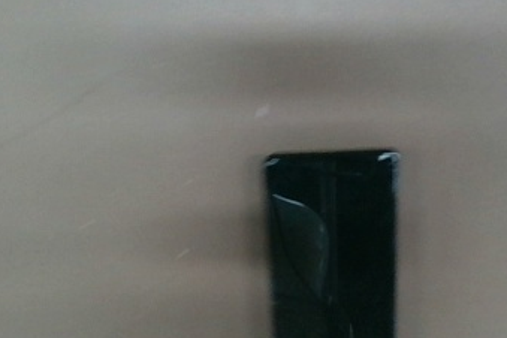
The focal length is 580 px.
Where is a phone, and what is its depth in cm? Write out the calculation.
Pixel: (332, 293)
Endpoints: (269, 279), (395, 276)
Span in pixels = sqrt((395 - 269)**2 + (279 - 276)**2) = 126 px
Actual span ~ 6.9 cm
Distance from the camera = focal length * actual span / span in pixels = 580 * 6.9 / 126 = 31.8 cm
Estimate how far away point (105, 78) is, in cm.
29.5
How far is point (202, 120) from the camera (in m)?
0.303
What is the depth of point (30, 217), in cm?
31.7
